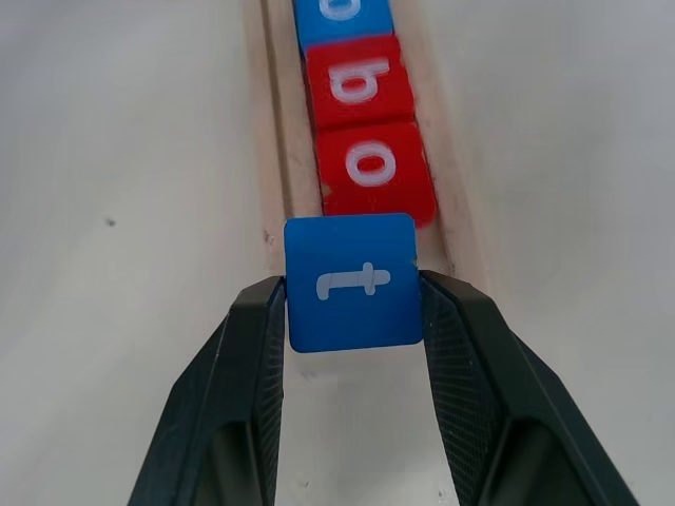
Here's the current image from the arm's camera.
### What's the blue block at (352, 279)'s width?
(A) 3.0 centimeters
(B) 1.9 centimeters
(A)

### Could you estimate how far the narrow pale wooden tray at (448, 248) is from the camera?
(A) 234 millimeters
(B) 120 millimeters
(B)

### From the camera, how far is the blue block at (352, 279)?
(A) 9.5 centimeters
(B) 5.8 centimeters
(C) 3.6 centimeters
(A)

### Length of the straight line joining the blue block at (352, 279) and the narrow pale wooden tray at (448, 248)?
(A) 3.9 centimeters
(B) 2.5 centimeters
(A)

